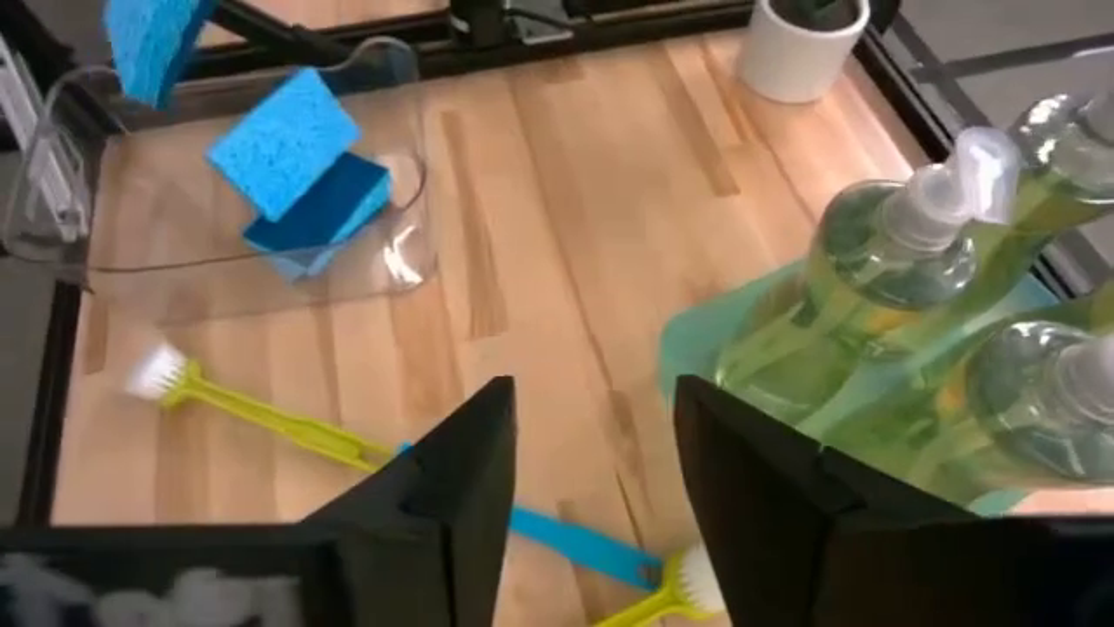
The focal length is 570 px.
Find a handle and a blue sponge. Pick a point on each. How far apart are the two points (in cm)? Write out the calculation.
Handle: pixel (310, 434), depth: about 37.6 cm
Blue sponge: pixel (296, 133), depth: about 42.4 cm
Difference in the image plane: about 21.8 cm
Depth difference = 42.4 - 37.6 = 4.8 cm
Distance = sqrt(difference in the image plane^2 + depth difference^2) = sqrt(21.8^2 + 4.8^2) = 22.3 cm
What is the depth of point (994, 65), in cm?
177.1
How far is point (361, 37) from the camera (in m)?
0.549
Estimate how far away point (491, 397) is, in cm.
9.3
